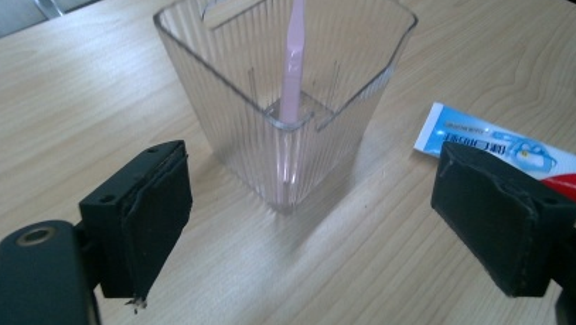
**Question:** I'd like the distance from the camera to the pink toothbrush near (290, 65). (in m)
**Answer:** 0.203 m

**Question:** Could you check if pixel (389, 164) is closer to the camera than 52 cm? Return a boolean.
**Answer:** true

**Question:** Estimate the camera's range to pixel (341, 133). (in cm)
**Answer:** 18.7 cm

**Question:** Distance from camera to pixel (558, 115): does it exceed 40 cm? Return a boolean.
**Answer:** false

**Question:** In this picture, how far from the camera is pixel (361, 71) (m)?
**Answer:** 0.215 m

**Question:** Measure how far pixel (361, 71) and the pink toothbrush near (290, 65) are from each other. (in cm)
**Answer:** 5.2 cm

